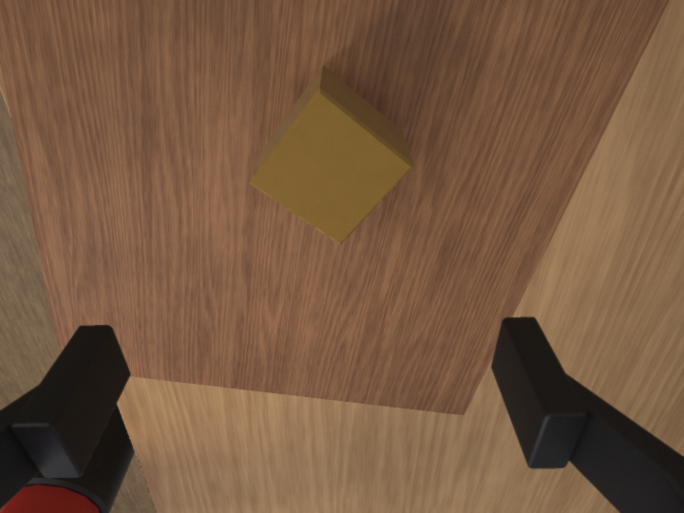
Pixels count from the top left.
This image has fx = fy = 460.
nearer to lens (the spot at <468, 107> / the spot at <133, 489>) = spot at <468, 107>
measured distance the spot at <133, 489> to the spot at <468, 107> (m) = 2.356
range to the spot at <633, 5> (m) = 0.216
the spot at <169, 464> distance to camera (m) = 0.408
distance from camera to the spot at <161, 58> (m) = 0.227
the spot at <71, 6> camera depth (m) = 0.215
the spot at <390, 67> distance from viewpoint (m) = 0.230
